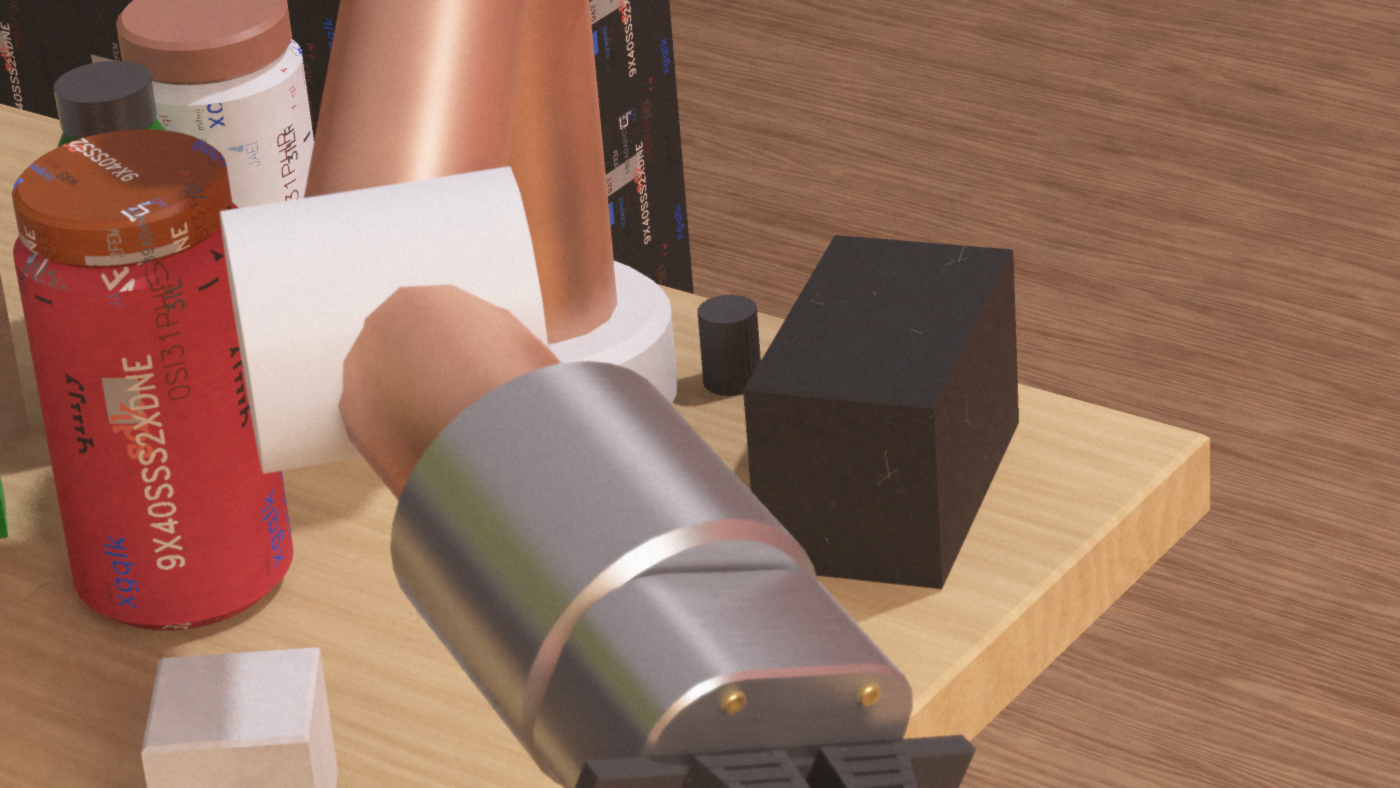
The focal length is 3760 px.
**Question:** What's the depth to the cube seen at 240,722?
A. 21.9in
B. 38.6in
**Answer:** B.

**Question:** Estimate the camera's range to the jar seen at 146,380.
A. 77.6in
B. 41.4in
**Answer:** B.

**Question:** Q: distance between the cap seen at 728,343 and the box seen at 887,406?
A. 11.1in
B. 5.2in
C. 7.6in
D. 3.6in
**Answer:** B.

**Question:** depth from camera for the box seen at 887,406
A. 41.9in
B. 131.9in
C. 74.3in
D. 23.6in
**Answer:** A.

**Question:** need distance the cube seen at 240,722 to the jar seen at 146,380
A. 2.4in
B. 4.7in
**Answer:** B.

**Question:** Say whether the cap seen at 728,343 is located less than 21in from the camera that shot this.
A. Yes
B. No
**Answer:** B.

